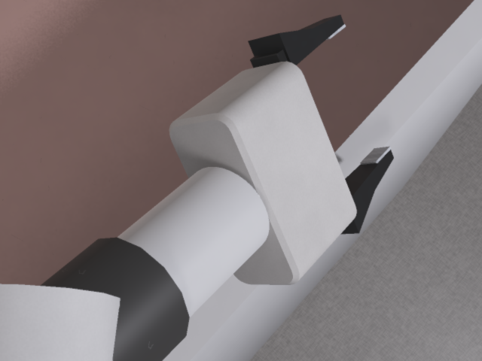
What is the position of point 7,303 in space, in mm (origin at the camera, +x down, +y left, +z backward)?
(41, 79, -287)

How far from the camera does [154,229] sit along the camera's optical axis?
359 mm

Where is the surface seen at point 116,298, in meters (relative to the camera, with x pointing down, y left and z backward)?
(0.044, 0.047, -0.319)

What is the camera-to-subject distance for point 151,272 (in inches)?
13.24

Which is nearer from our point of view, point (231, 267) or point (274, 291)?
point (231, 267)

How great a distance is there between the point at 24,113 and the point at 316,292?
3.043 ft

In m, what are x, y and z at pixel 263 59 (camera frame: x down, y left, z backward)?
(-0.062, -0.011, -0.435)

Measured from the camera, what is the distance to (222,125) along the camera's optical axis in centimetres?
38.5

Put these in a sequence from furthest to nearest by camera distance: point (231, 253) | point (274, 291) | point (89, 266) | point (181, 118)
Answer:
point (274, 291), point (181, 118), point (231, 253), point (89, 266)

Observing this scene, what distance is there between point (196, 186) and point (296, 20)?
0.544 metres

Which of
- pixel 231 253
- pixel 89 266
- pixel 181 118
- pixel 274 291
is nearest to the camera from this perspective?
pixel 89 266

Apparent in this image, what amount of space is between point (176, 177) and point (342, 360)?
0.898 metres

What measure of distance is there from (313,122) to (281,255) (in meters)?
0.069

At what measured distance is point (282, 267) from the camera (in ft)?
1.345

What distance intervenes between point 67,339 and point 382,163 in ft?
0.844

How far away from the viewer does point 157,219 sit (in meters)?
0.364

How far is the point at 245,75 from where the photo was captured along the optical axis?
0.430 metres

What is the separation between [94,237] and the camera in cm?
83.9

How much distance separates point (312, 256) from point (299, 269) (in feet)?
0.039

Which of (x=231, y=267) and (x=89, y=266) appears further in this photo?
(x=231, y=267)

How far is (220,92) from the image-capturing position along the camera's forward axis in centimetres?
42.0

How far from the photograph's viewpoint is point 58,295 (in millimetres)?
294

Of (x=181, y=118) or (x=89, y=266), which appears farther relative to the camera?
(x=181, y=118)
